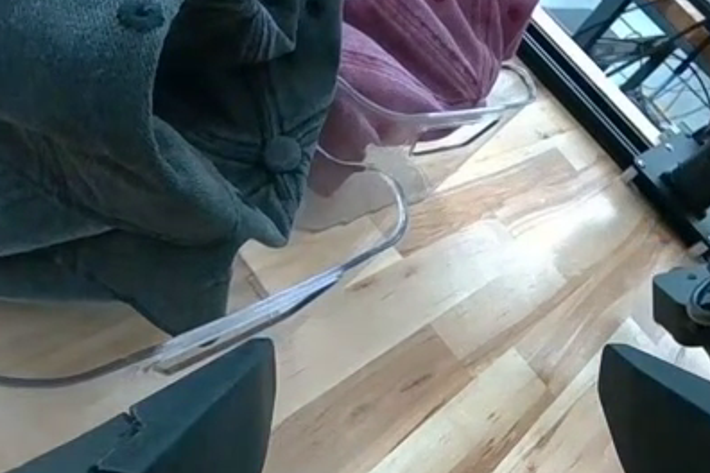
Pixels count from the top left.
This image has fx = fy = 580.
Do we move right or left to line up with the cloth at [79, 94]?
Left
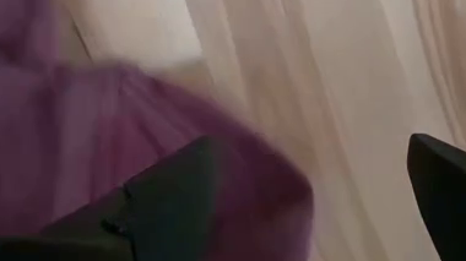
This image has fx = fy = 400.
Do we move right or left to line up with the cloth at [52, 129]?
Left
